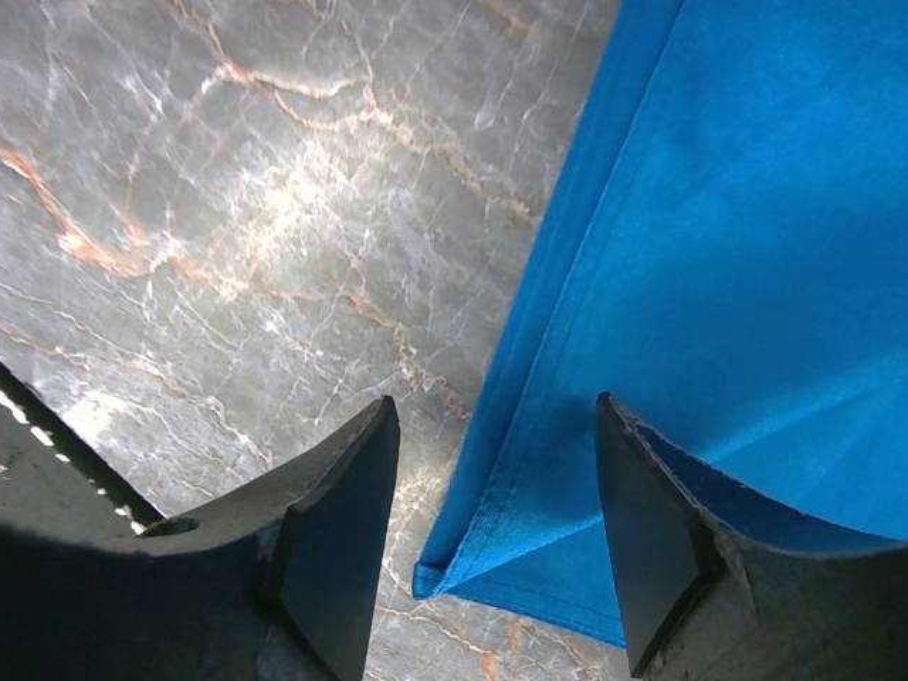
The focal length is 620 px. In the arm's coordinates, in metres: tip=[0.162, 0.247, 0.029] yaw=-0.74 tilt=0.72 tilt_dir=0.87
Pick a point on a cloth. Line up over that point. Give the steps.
Cloth: at (816, 275)
Going straight down, the gripper lands at: (498, 394)
Offset right in the image ≈ 0.082 m
Offset up in the image ≈ 0.033 m
Image right, in the arm's axes = (cos(yaw), sin(yaw)) = (cos(-0.74), sin(-0.74)) = (0.738, -0.674)
Image up, in the arm's axes = (-sin(yaw), cos(yaw)) = (0.674, 0.738)
Move = offset right × image right + offset up × image up = 0.082 × (0.738, -0.674) + 0.033 × (0.674, 0.738) = (0.083, -0.031) m
Goal = tip + move = (0.162, 0.247) + (0.083, -0.031) = (0.245, 0.216) m
Distance to move = √(0.083² + (-0.031)²) = 0.089 m
Lined up to begin with (within 0.02 m)? 0.089 ≥ 0.02, so no
